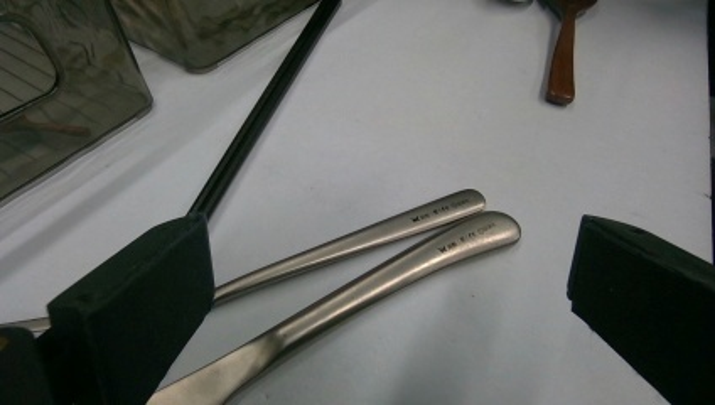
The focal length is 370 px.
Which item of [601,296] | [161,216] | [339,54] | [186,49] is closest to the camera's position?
[601,296]

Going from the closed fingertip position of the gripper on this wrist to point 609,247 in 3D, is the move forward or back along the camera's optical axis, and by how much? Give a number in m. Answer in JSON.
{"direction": "back", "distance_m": 0.041}

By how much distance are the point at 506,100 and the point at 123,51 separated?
7.91 inches

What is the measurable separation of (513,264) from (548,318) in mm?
24

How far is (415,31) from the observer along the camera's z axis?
0.257m

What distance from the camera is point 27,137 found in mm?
146

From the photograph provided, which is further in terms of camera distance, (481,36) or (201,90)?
(481,36)

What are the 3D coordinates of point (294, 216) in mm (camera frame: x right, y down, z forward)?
(-27, 6, 157)

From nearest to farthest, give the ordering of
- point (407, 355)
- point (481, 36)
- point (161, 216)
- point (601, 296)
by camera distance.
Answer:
point (601, 296) → point (407, 355) → point (161, 216) → point (481, 36)

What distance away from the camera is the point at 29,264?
0.446ft

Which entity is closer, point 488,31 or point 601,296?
point 601,296

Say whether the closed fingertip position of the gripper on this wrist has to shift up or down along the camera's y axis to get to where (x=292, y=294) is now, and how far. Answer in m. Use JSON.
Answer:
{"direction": "down", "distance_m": 0.027}

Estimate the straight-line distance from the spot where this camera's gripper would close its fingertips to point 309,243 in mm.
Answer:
47

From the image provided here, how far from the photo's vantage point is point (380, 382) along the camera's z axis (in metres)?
0.120

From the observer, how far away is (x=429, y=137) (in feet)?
0.631

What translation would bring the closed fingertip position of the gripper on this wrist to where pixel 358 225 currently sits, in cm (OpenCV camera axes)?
(-0.9, 0.2, 4.3)

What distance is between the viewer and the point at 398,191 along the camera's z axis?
0.169m

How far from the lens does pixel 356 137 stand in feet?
0.619

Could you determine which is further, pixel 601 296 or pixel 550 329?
pixel 550 329

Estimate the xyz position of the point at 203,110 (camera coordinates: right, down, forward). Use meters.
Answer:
(-0.081, -0.048, 0.192)

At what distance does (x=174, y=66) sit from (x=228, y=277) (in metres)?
0.144

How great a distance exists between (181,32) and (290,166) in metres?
0.095

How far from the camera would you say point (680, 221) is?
0.169 meters

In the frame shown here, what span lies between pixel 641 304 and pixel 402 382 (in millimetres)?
77

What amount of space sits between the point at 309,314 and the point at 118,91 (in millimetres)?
138

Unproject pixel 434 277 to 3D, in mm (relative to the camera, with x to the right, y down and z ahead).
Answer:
(30, 29, 143)

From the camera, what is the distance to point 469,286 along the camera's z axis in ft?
0.468
